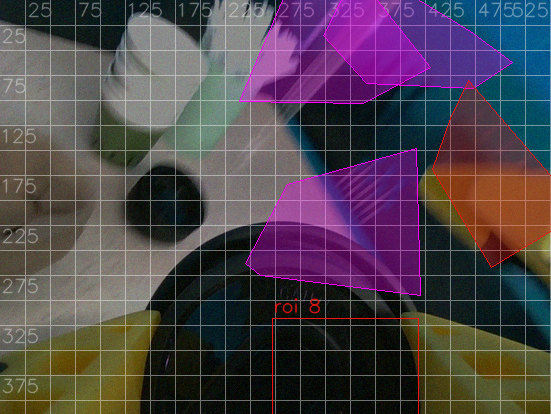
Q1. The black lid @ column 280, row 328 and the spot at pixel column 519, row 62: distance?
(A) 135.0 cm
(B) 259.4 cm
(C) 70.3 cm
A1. C

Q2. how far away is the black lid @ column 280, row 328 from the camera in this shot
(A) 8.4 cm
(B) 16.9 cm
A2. A

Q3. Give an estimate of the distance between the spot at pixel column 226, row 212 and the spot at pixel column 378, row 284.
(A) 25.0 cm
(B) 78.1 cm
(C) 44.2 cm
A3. C

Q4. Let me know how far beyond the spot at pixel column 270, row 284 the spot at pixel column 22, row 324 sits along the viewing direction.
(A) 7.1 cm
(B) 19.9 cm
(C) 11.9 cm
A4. B

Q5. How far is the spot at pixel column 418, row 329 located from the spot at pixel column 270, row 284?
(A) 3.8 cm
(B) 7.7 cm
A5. A

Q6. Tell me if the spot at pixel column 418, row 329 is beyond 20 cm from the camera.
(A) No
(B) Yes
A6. A

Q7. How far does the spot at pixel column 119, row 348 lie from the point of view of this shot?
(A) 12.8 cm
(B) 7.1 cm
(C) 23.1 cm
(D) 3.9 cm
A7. B

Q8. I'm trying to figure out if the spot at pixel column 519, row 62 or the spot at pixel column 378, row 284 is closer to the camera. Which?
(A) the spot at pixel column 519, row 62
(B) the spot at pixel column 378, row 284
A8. B

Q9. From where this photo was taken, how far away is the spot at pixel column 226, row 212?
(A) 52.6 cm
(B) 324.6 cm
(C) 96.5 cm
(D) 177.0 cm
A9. A

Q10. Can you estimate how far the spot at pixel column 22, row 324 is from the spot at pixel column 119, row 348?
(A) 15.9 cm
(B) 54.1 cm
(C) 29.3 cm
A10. C

